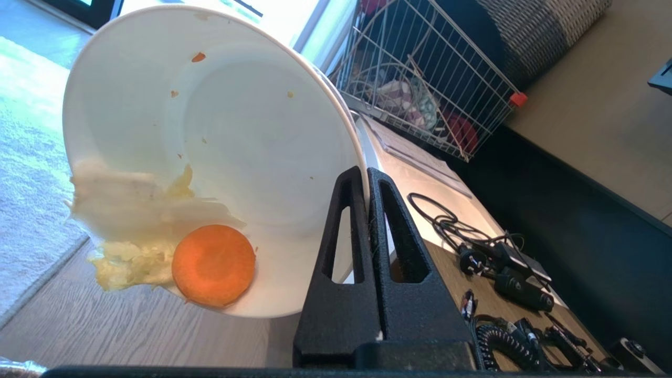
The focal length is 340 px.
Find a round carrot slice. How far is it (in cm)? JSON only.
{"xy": [213, 259], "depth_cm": 16.2}
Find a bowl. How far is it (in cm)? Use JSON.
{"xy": [192, 92], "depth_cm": 15.1}
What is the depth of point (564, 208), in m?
0.735
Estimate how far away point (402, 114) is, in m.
0.923
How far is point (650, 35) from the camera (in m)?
0.703
